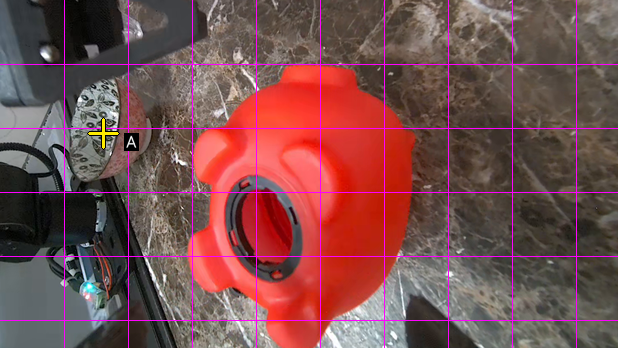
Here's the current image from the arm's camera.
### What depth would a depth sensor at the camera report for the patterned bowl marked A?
around 0.367 m

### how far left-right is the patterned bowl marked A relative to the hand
0.224 m left

